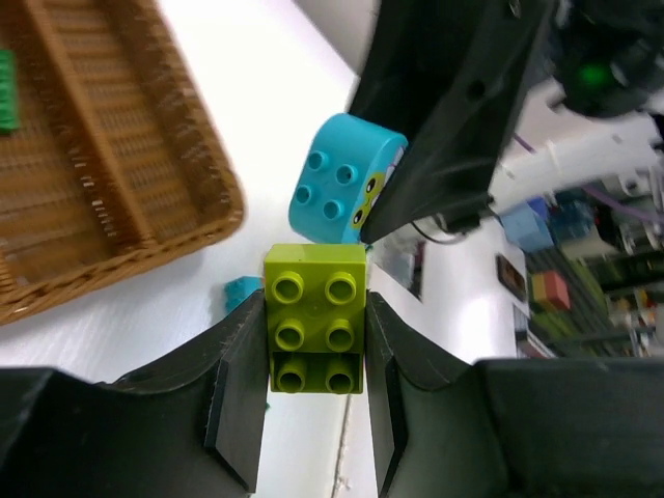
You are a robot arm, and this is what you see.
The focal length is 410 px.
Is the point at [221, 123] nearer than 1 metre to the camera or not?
yes
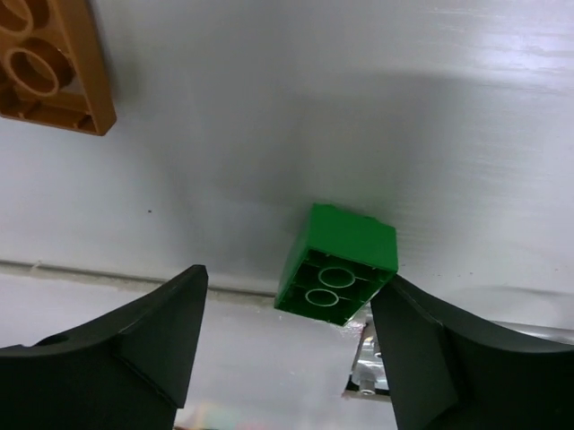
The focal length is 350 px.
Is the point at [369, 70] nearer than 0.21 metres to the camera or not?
yes
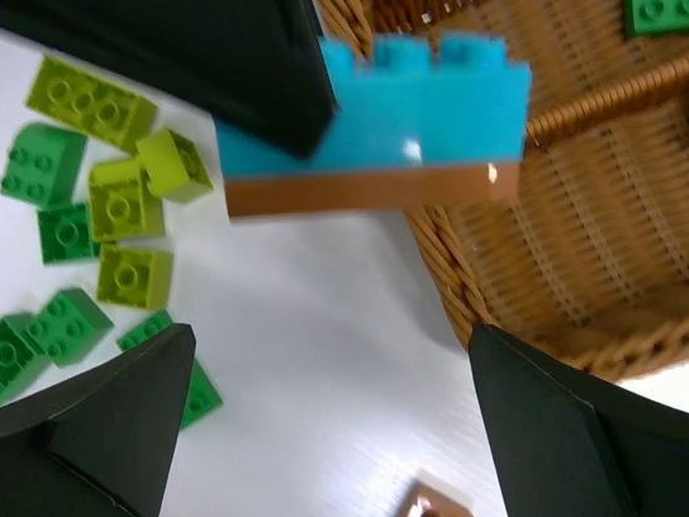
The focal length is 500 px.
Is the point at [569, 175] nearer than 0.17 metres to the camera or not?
no
